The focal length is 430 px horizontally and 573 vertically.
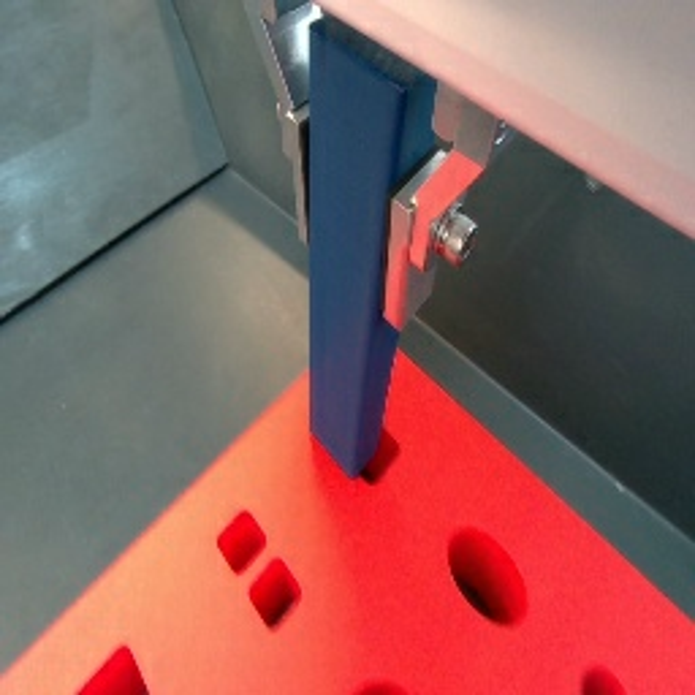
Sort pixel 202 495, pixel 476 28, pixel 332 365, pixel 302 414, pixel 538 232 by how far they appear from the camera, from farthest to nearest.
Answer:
pixel 538 232, pixel 302 414, pixel 202 495, pixel 332 365, pixel 476 28

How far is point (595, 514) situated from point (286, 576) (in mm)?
185

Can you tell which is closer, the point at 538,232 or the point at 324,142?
the point at 324,142

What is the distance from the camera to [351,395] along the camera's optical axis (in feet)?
0.575

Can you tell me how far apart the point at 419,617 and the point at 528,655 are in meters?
0.044

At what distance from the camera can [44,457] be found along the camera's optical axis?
10.91 inches

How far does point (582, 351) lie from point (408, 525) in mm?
140

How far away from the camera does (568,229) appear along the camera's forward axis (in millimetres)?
241

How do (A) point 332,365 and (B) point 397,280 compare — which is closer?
(B) point 397,280

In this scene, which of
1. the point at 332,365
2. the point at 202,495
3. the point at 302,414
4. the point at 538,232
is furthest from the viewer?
the point at 538,232

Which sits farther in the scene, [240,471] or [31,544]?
[31,544]

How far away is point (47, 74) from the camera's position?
0.367 m

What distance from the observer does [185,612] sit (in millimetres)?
182

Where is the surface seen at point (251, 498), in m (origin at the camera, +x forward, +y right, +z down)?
(0.208, -0.044, 0.056)

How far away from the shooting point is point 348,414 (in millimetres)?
184

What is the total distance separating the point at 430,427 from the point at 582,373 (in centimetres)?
10.7

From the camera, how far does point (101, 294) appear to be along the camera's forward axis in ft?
1.156

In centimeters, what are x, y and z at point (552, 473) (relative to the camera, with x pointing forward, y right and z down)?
(26.3, 13.3, 5.9)

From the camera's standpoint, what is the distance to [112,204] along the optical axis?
382 mm

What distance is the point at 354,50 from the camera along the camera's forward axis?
105 millimetres

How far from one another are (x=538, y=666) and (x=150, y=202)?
0.399m

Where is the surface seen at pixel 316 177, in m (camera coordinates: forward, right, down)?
(0.132, -0.007, -0.040)

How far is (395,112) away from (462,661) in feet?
0.520
